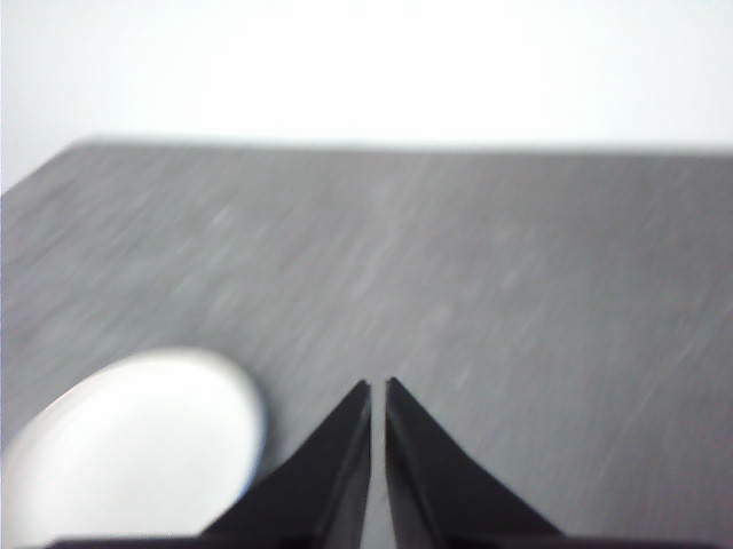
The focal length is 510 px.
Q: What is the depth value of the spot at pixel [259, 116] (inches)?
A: About 32.9 in.
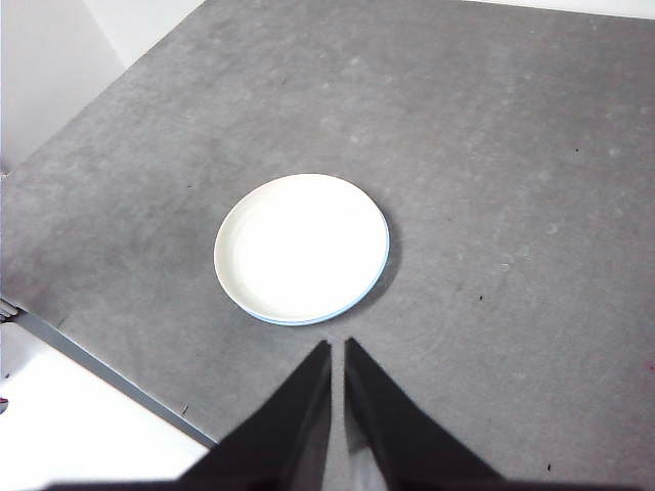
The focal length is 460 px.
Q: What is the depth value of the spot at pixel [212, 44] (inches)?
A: About 34.2 in.
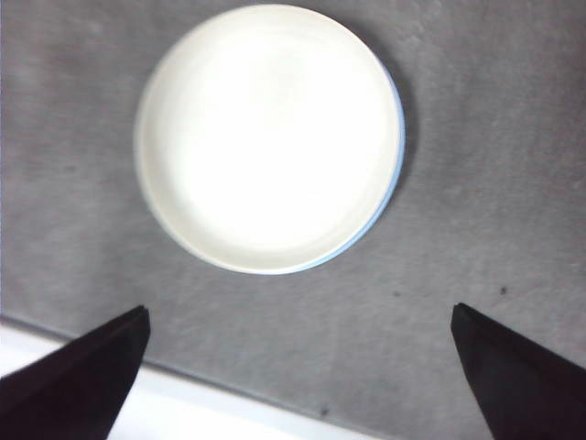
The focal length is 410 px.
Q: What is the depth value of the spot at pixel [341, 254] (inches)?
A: About 13.0 in.
